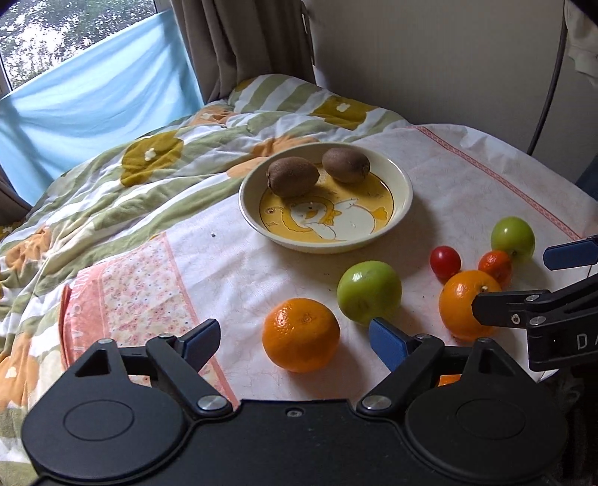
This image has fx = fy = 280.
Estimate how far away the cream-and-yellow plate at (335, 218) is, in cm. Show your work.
Actual span ≈ 19.3 cm
Opposite edges: (239, 197), (412, 197)
Span in pixels = 412 - 239 = 173 px
Distance = focal length × actual span / span in pixels = 280 × 19.3 / 173 = 31.2 cm
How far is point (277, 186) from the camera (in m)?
0.32
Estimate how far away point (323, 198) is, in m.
0.34
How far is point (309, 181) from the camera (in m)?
0.33
